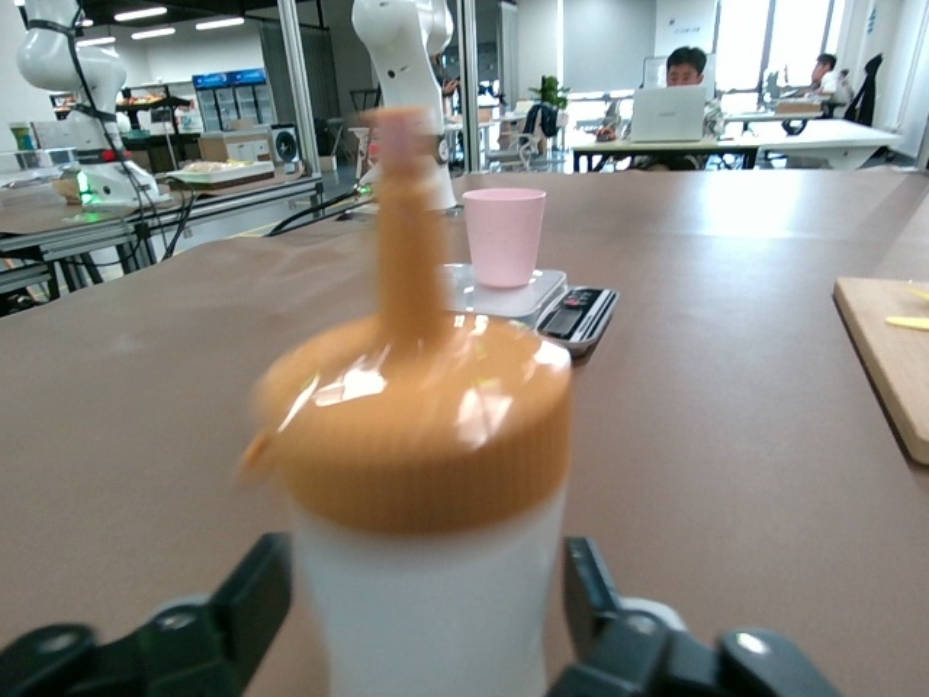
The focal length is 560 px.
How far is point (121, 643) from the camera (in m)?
0.111
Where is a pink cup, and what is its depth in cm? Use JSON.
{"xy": [501, 217], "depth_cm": 49.2}
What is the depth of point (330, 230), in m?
1.017
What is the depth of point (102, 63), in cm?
142.7
